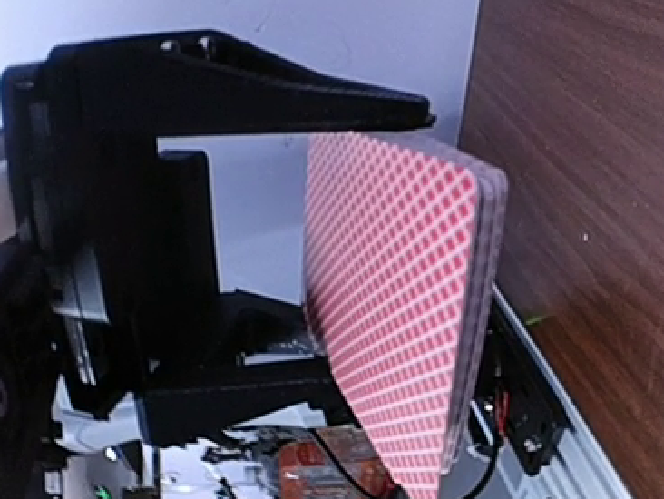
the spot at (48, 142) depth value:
135 millimetres
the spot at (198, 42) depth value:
153 millimetres
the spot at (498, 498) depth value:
483 millimetres
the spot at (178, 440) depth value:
160 millimetres
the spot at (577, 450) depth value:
367 millimetres
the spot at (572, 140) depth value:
355 millimetres
